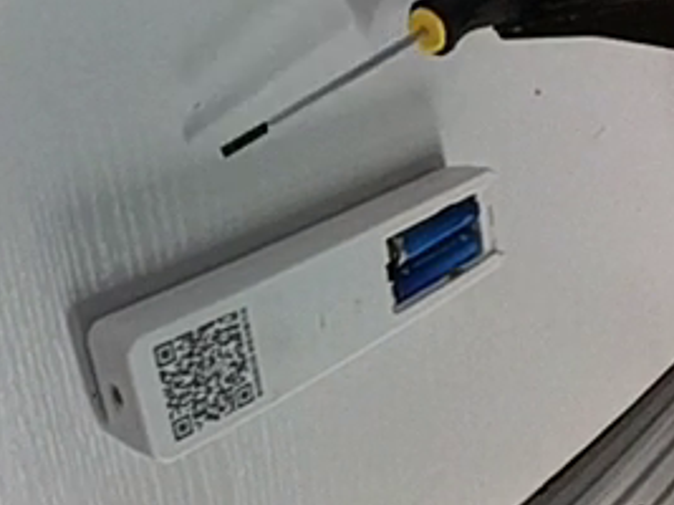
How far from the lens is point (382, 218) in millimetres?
253

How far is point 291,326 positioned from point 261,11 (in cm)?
8.8

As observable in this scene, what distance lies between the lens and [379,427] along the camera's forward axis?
11.37 inches

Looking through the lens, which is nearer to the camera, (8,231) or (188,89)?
(8,231)

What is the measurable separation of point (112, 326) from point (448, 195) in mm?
118

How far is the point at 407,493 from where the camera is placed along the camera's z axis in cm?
30.4

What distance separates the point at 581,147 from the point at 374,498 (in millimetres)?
180

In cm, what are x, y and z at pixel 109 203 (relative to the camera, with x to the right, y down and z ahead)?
(-5.6, -1.2, 20.6)

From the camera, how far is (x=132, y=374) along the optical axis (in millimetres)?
192

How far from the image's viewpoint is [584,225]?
379 mm

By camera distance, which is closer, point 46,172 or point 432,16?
point 46,172

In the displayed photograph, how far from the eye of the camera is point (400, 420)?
296mm

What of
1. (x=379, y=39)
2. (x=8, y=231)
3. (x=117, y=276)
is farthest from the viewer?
(x=379, y=39)

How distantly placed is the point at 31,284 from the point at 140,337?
29mm

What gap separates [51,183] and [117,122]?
0.076 ft

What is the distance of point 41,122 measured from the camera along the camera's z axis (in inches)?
7.50

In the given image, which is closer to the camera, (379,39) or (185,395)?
(185,395)

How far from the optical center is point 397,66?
0.278m

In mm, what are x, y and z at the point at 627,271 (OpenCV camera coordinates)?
(145, 12, 417)

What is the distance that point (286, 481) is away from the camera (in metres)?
0.260

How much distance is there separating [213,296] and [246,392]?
0.088ft

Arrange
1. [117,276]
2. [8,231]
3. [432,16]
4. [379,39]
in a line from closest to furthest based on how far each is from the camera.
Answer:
[8,231], [117,276], [432,16], [379,39]

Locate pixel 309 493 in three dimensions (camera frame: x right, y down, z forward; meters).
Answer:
(-0.008, 0.077, 0.268)
